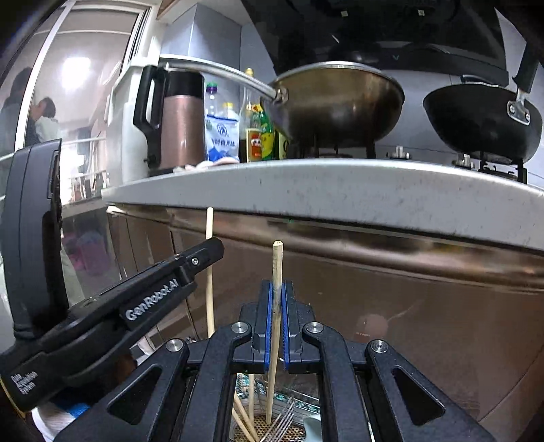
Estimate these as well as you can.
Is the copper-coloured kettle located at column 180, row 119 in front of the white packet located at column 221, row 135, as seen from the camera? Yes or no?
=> Yes
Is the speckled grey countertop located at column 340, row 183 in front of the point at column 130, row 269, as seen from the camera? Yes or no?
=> Yes
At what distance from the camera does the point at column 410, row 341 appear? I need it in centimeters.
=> Depth: 14.5 cm.
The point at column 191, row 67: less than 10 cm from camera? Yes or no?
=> No
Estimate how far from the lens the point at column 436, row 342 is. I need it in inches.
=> Close to 5.1 in.
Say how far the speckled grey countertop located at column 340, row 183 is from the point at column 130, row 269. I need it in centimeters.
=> Straight line: 63.8 cm.
